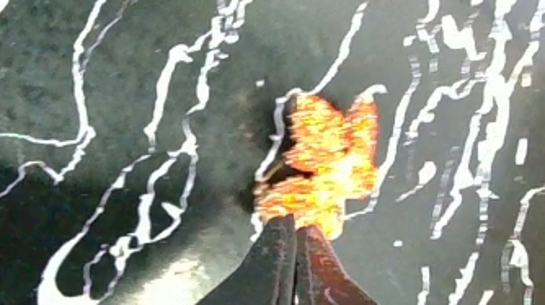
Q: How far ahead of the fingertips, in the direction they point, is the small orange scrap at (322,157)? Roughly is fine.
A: The small orange scrap at (322,157) is 3 centimetres ahead.
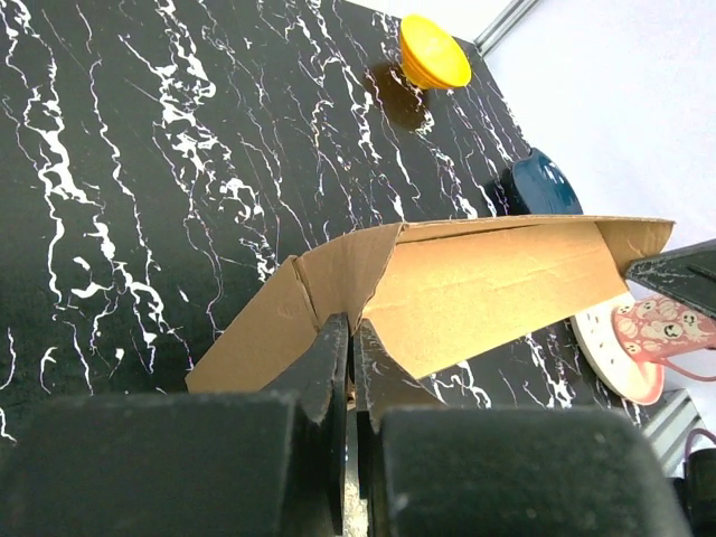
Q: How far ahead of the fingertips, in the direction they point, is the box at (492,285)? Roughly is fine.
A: The box at (492,285) is 6 centimetres ahead.
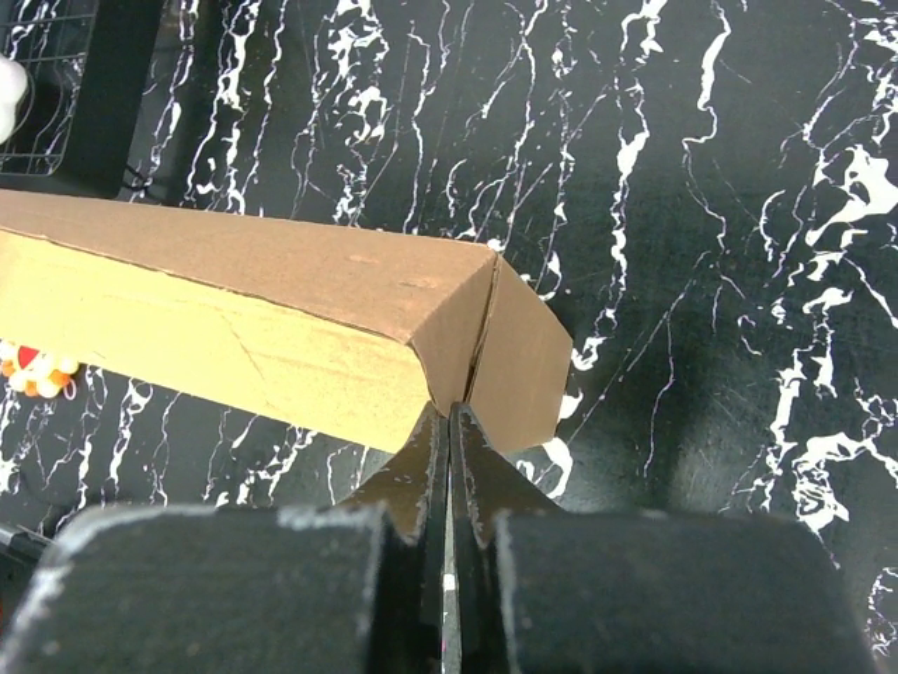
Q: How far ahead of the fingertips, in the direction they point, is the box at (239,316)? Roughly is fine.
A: The box at (239,316) is 3 centimetres ahead.
